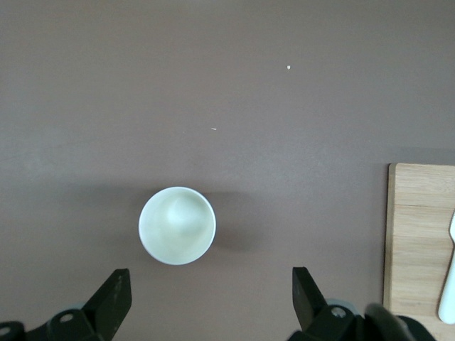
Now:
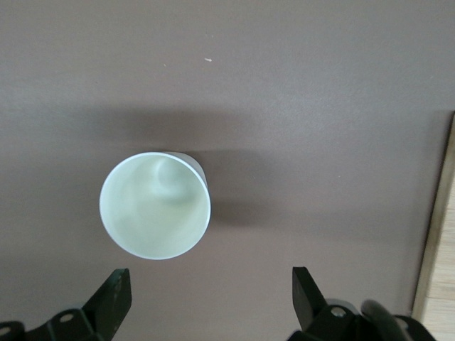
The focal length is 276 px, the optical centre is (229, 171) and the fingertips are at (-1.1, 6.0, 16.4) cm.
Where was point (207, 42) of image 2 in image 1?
[213, 117]
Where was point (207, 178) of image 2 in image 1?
[213, 209]
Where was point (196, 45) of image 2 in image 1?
[205, 119]
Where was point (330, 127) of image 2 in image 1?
[302, 175]
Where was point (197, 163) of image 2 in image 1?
[206, 198]
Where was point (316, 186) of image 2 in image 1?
[294, 219]
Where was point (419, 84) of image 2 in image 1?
[362, 145]
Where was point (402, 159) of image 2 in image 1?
[357, 199]
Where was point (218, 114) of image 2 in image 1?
[220, 166]
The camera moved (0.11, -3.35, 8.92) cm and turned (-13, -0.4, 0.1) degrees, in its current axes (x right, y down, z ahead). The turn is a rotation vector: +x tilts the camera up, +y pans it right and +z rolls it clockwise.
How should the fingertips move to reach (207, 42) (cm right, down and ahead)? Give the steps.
Same point in image 1: (213, 117)
Lens distortion: small
Without the rotation = (213, 117) rotated by (13, 0.4, -0.1) degrees = (214, 48)
Disparity in x = 214 - 207 = 7 px, too small to triangulate
Depth by eye ≈ 24.2 cm
Right of the camera = (x - centre x) · depth / focal length = (207 - 229) · 24.2 / 276 = -1.9 cm
Down from the camera = (y - centre y) · depth / focal length = (42 - 171) · 24.2 / 276 = -11.3 cm
From the fingertips = (right, down, depth) - fingertips = (-1.9, -11.3, 24.2) - (-1.1, 6.0, 16.4) = (-0.8, -17.3, 7.8) cm
Between the fingers? no
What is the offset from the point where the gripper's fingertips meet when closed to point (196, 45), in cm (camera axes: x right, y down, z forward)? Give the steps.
Same point in image 1: (205, 119)
Lens distortion: small
Without the rotation = (205, 119) rotated by (13, 0.4, -0.1) degrees = (205, 50)
Disparity in x = 205 - 196 = 9 px, too small to triangulate
Depth by eye ≈ 24.3 cm
Right of the camera = (x - centre x) · depth / focal length = (196 - 229) · 24.3 / 276 = -2.9 cm
Down from the camera = (y - centre y) · depth / focal length = (45 - 171) · 24.3 / 276 = -11.1 cm
From the fingertips = (right, down, depth) - fingertips = (-2.9, -11.1, 24.3) - (-1.1, 6.0, 16.4) = (-1.8, -17.1, 7.9) cm
Between the fingers? no
